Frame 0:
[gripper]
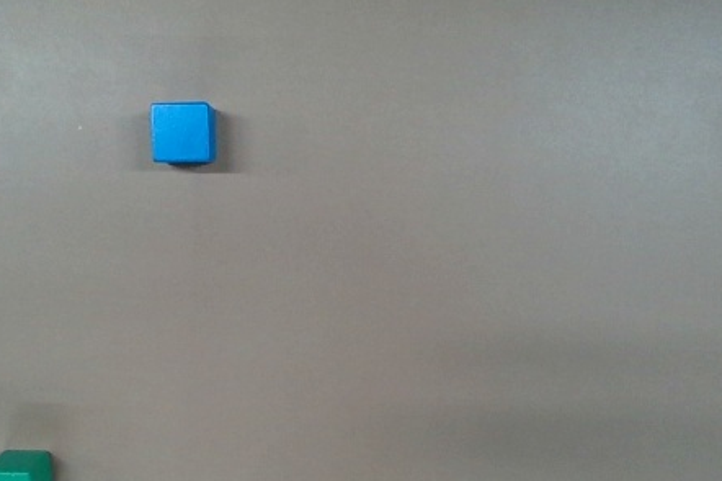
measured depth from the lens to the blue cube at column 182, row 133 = 534 mm
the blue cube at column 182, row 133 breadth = 57 mm
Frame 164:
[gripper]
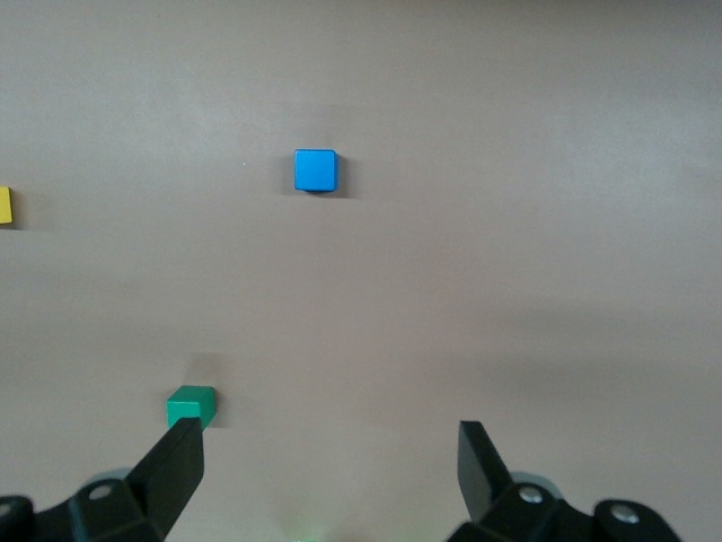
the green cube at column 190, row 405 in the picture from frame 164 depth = 605 mm
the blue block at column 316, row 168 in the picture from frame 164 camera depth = 534 mm
